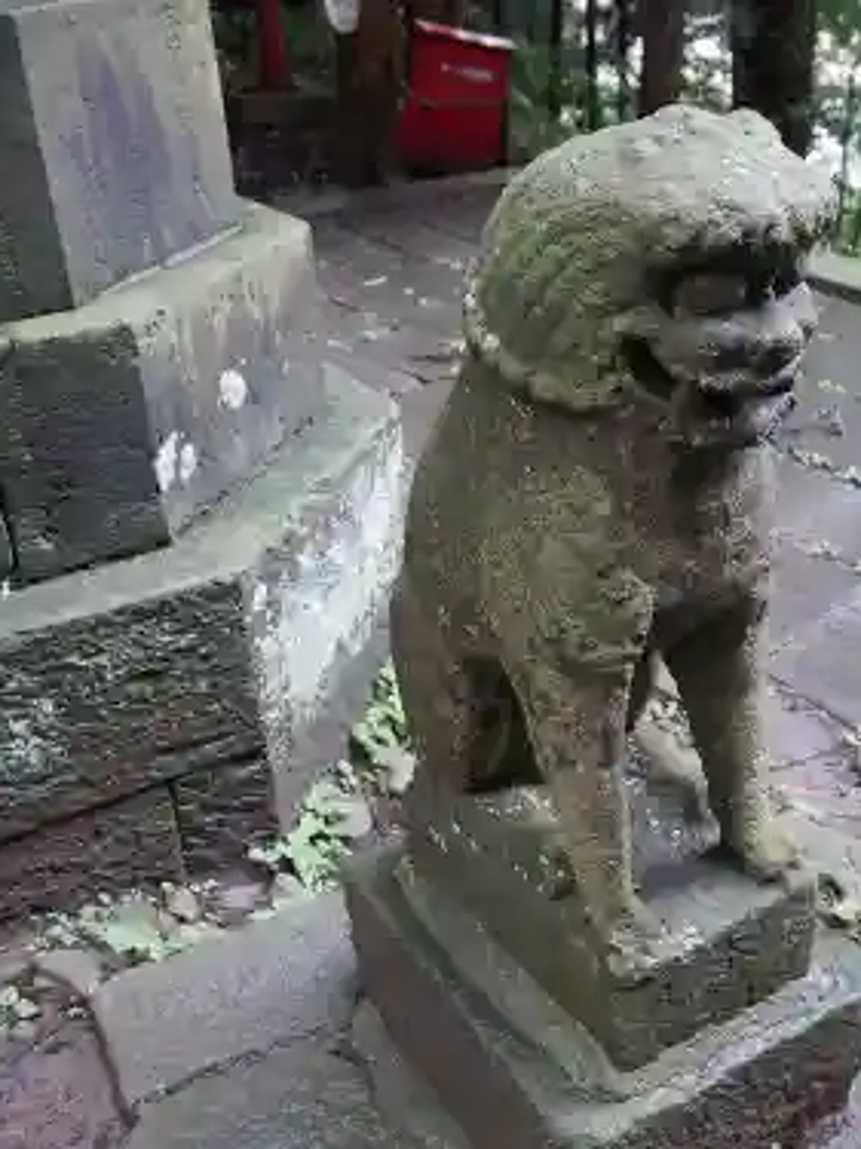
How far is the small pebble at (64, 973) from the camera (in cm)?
263.1
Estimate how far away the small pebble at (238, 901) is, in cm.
280.7
